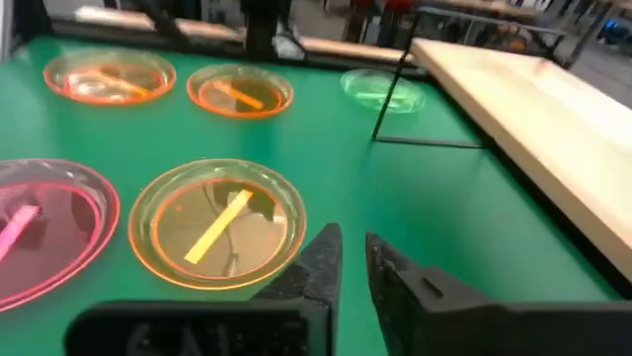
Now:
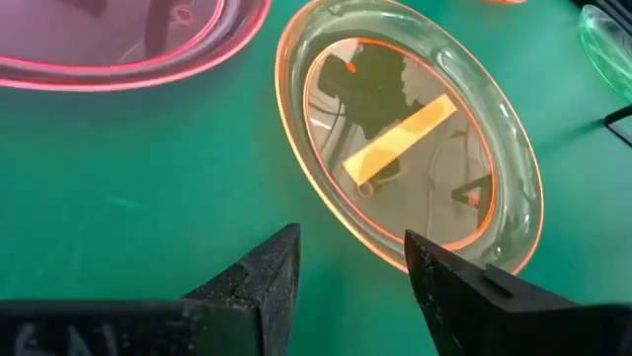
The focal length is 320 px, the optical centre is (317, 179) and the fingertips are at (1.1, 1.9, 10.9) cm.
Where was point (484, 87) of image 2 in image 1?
[260, 176]
